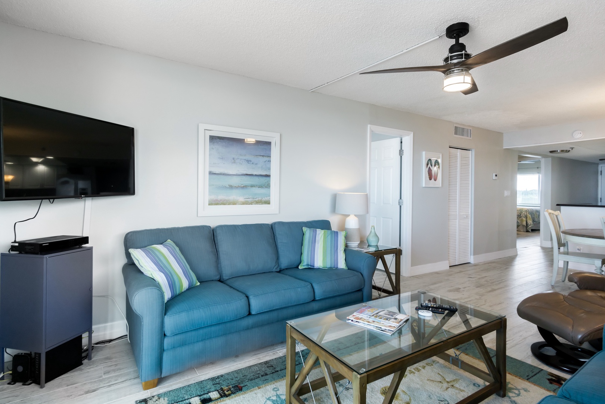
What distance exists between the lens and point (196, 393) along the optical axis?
195cm

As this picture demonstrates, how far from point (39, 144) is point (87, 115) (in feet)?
1.91

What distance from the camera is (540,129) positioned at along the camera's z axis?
5699 mm

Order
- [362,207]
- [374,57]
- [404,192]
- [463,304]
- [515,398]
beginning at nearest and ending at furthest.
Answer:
1. [515,398]
2. [463,304]
3. [374,57]
4. [362,207]
5. [404,192]

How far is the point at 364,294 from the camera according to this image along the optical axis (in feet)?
9.78

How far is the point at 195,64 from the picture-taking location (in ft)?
9.91

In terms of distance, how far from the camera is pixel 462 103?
13.8 ft

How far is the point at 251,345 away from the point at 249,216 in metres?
1.36

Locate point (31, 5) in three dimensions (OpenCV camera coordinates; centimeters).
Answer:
(-171, -124, 209)

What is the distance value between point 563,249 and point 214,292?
5025 mm

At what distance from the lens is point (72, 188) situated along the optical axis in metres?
2.31

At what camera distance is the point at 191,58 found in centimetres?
290

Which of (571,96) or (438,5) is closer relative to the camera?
(438,5)

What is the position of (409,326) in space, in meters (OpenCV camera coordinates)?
(0.62, 0.71, 1.89)

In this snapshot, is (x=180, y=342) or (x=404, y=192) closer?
(x=180, y=342)

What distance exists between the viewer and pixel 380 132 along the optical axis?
4.47 m

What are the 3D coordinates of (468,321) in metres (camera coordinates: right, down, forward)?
(0.98, 0.70, 1.96)

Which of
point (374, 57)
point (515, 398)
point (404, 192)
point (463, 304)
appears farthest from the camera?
point (404, 192)

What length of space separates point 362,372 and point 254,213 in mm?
2238

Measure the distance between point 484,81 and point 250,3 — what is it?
256 centimetres

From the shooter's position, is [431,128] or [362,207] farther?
[431,128]

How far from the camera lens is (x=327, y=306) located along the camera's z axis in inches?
108

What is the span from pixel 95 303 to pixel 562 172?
31.9 feet
